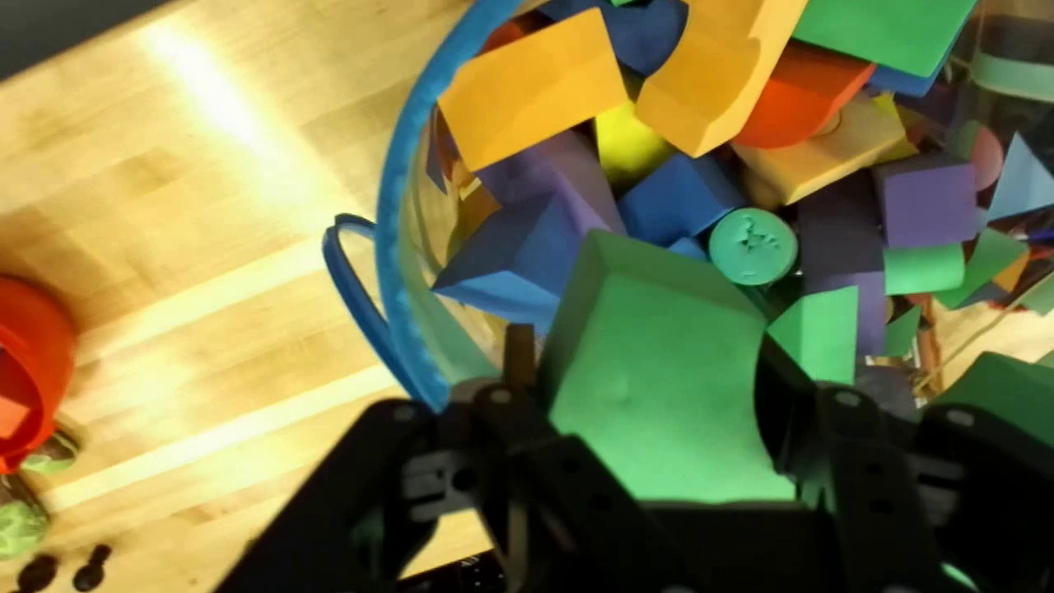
The real width of the purple cube located at 926,202 is roughly 4.2 cm.
From the camera's viewpoint, the farther of the purple cube located at 926,202 and the orange-yellow block located at 531,99 is the purple cube.
The distance of the orange-yellow block located at 531,99 from the purple cube located at 926,202 is about 19.0 cm.
